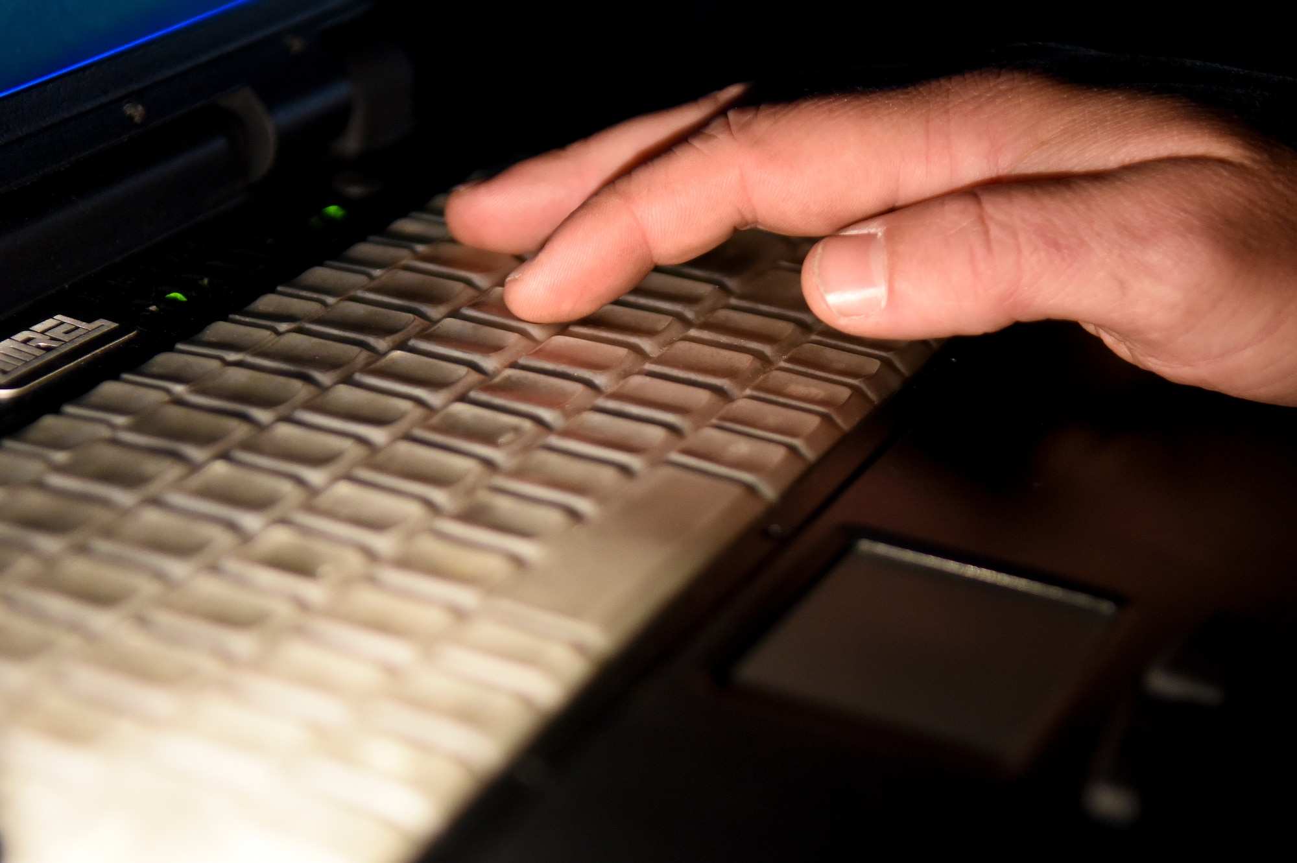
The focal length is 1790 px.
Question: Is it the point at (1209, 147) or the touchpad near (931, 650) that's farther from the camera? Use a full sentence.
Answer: Between the touchpad near (931, 650) and the point at (1209, 147), the one that lies farther from the camera is the point at (1209, 147).

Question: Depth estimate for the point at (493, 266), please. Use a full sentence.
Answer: Seen from the camera, the point at (493, 266) lies at a depth of 45.9 cm.

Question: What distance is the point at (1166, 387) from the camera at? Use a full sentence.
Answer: From the lens, the point at (1166, 387) is about 40.8 cm away.

